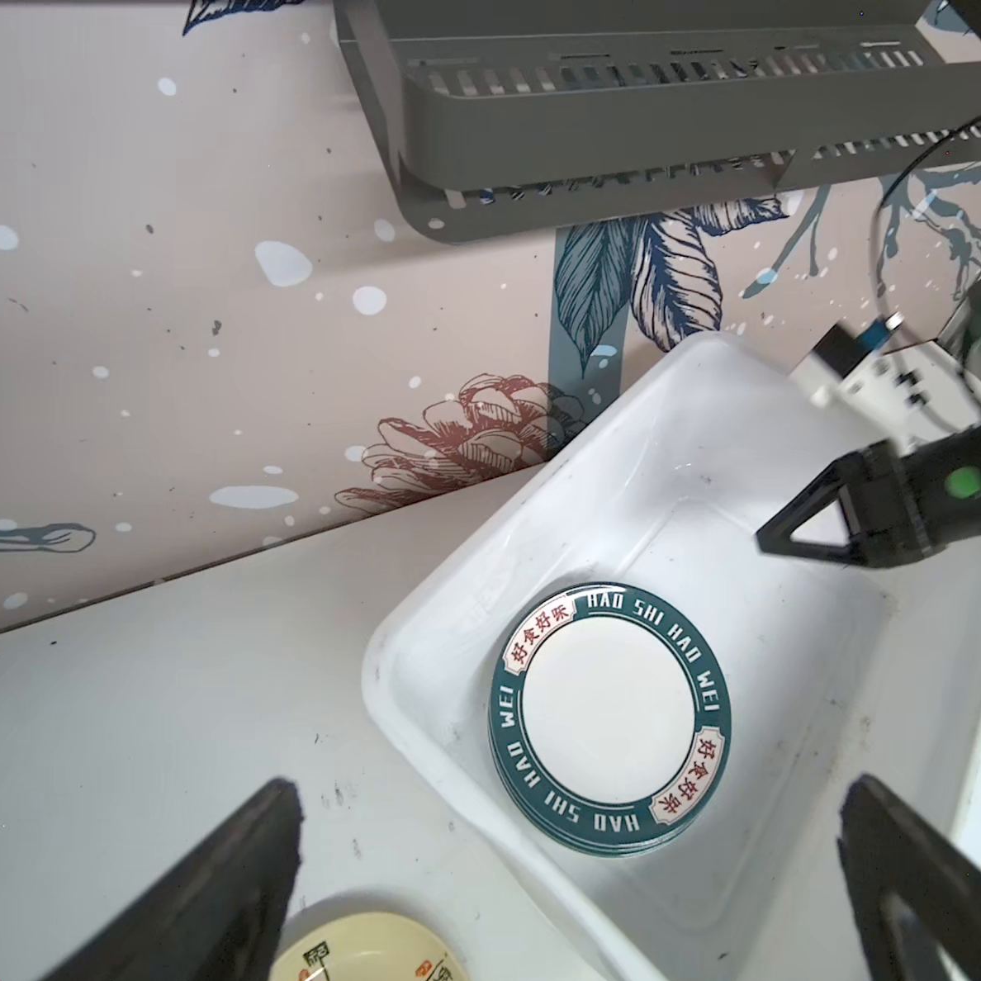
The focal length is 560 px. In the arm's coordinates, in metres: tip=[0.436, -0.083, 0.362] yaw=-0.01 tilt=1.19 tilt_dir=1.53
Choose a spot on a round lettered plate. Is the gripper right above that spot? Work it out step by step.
Round lettered plate: pixel (608, 686)
Spot straight below the gripper: (521, 956)
Error right in the image: about 0.060 m
Error up in the image: about 0.156 m
Image right, in the arm's axes = (cos(yaw), sin(yaw)) = (cos(-0.01), sin(-0.01)) = (1.000, -0.010)
Image up, in the arm's axes = (-sin(yaw), cos(yaw)) = (0.010, 1.000)
Move = error right * image right + error up * image up = 0.060 * (1.000, -0.010) + 0.156 * (0.010, 1.000) = (0.062, 0.155) m
Goal = tip + move = (0.436, -0.083) + (0.062, 0.155) = (0.498, 0.072) m
Length of the move = sqrt(0.062^2 + 0.155^2) = 0.167 m
Lined up (within 0.02 m)? 0.167 >= 0.02, so no
